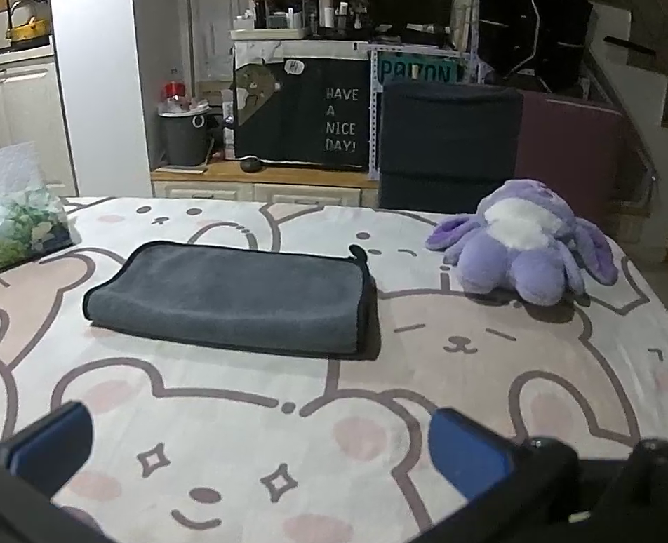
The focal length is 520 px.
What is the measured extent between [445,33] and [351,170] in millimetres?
792

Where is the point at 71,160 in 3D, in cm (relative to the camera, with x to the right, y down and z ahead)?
(-127.8, -56.6, 230.9)

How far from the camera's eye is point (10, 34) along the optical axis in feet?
6.807

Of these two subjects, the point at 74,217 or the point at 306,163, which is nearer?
the point at 74,217

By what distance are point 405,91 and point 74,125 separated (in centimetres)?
172.7

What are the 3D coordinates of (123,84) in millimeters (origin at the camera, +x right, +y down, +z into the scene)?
(-919, -851, 2095)

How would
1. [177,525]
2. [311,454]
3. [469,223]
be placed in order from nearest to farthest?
[177,525], [311,454], [469,223]

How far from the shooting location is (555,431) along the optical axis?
1.358ft

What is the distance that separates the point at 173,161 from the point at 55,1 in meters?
0.978

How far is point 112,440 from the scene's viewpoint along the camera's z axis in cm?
38.3

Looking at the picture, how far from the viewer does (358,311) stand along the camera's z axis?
0.504 metres

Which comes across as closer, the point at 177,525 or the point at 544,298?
the point at 177,525

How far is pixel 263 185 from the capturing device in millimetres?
2286

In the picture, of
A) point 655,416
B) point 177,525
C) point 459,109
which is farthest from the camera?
point 459,109

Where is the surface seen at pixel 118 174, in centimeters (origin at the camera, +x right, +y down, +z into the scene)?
(-102.5, -47.7, 232.9)

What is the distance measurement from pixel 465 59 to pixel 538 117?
1.352 ft

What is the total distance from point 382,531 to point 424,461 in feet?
0.241

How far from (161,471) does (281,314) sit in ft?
0.682

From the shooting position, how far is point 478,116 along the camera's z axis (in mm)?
1276

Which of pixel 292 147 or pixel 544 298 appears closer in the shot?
pixel 544 298

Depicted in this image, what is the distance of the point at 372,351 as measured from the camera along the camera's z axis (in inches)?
19.87

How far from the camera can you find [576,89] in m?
1.938

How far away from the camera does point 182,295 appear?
54.7 centimetres
